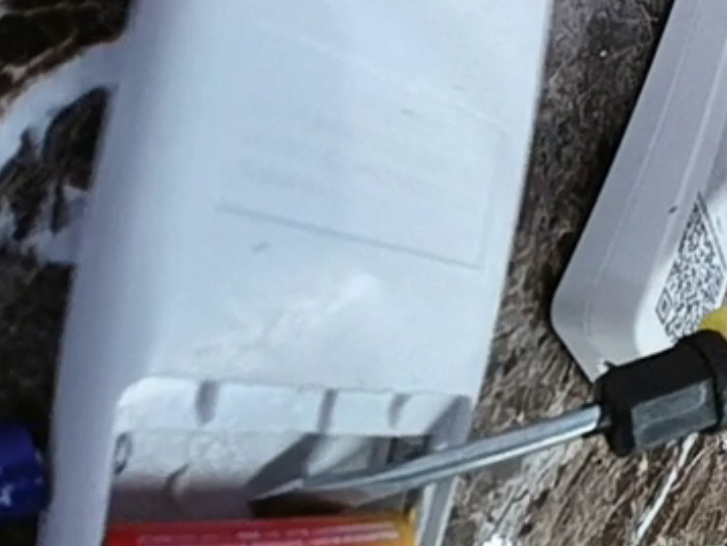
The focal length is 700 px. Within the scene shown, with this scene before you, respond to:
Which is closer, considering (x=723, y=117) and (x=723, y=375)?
(x=723, y=375)

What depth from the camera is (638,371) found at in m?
0.087

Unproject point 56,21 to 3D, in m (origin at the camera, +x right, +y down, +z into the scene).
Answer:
(-0.033, -0.027, 0.067)

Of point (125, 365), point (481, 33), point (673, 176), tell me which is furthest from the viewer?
point (673, 176)

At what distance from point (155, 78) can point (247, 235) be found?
0.055ft

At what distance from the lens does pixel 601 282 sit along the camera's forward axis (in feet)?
0.393

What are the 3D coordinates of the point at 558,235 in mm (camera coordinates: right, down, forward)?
(37, -7, 130)

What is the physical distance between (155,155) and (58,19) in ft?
0.078

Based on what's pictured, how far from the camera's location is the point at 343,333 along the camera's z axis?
0.073 metres

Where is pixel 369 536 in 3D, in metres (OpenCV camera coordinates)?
(0.001, 0.032, 0.081)

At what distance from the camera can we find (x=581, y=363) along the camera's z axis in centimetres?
13.2

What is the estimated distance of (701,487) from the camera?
0.203m

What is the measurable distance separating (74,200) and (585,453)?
0.396 ft

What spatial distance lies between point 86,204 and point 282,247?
0.023 m

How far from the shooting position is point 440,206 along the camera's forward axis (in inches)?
3.15

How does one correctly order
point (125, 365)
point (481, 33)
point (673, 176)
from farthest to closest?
point (673, 176) > point (481, 33) > point (125, 365)

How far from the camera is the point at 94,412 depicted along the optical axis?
0.059 metres

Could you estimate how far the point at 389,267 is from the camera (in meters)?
0.076

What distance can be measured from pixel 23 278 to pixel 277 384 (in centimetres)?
2.9

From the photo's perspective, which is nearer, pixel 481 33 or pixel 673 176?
pixel 481 33

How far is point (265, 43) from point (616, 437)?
0.064 metres

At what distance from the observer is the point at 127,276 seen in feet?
0.194

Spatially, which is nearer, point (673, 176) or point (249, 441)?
point (249, 441)
